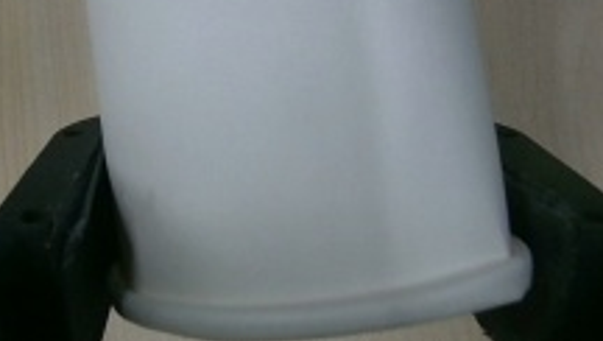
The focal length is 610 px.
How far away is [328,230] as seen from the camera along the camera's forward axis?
0.066 meters

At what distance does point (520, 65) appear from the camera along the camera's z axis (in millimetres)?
160

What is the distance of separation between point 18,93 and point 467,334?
0.491 ft

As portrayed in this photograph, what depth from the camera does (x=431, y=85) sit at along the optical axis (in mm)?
69

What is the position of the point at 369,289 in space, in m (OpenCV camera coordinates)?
(0.007, 0.013, 0.068)

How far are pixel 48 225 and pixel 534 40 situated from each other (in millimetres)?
135

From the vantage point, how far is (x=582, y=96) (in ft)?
0.519

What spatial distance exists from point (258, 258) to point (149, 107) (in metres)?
0.021

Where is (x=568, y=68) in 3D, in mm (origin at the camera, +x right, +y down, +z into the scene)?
(66, -26, 159)

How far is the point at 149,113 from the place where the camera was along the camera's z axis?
0.223ft

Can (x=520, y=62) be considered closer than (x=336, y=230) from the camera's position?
No

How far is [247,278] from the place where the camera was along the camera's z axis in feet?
0.220

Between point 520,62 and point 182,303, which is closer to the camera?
point 182,303

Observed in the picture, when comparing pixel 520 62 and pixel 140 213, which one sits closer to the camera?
pixel 140 213

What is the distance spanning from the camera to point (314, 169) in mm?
65

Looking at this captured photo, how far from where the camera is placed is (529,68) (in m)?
0.160

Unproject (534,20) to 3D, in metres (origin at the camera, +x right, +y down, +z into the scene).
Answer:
(0.059, -0.039, 0.160)

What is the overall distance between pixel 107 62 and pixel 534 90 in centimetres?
12.1

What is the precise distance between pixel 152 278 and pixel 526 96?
0.397 ft

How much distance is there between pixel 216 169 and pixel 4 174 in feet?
0.485

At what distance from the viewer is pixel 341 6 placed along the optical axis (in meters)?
0.066
